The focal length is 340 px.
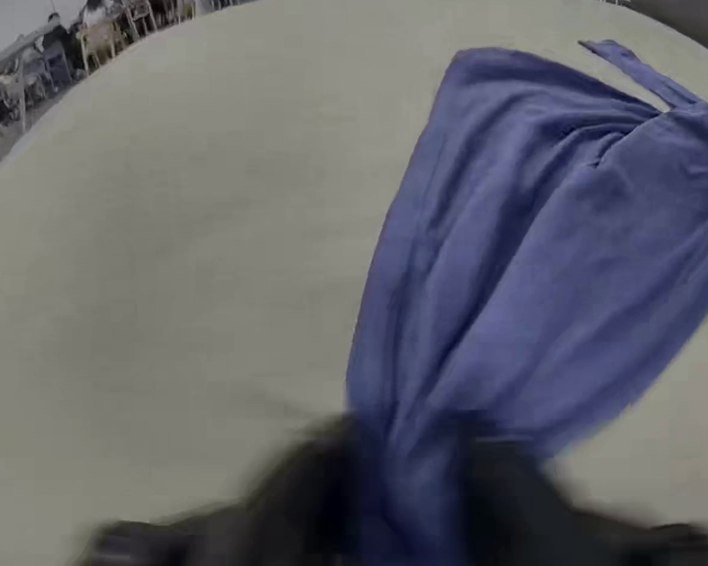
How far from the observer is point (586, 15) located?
58.7 centimetres

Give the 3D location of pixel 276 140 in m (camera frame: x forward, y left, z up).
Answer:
(0.276, 0.070, 0.122)

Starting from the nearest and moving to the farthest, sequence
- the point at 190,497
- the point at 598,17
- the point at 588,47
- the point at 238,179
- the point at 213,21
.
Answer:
1. the point at 190,497
2. the point at 238,179
3. the point at 588,47
4. the point at 598,17
5. the point at 213,21

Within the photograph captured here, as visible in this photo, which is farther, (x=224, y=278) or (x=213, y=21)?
(x=213, y=21)

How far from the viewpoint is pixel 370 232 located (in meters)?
0.20

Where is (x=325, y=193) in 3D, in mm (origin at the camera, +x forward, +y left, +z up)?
(225, 20, 60)

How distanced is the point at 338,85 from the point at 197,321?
288 mm

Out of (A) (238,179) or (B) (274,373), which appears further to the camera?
(A) (238,179)

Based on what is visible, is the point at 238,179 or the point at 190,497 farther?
the point at 238,179

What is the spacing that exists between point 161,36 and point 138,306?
123.1 cm

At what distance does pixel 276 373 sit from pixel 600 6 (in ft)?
4.85

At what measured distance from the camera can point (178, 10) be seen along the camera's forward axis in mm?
3362

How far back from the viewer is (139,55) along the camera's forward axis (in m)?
0.75

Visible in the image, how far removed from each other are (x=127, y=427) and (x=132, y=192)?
215 mm

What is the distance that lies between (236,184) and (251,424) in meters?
0.18

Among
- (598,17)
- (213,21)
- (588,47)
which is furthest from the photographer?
(213,21)

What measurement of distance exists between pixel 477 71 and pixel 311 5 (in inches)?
26.99

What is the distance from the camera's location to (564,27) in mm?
477

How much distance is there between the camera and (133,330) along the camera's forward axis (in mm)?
181

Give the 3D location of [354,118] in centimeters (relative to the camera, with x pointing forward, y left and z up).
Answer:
(28.0, 0.2, 14.4)

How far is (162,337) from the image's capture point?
0.18m

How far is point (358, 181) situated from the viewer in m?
0.23

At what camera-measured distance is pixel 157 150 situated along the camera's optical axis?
1.011 ft
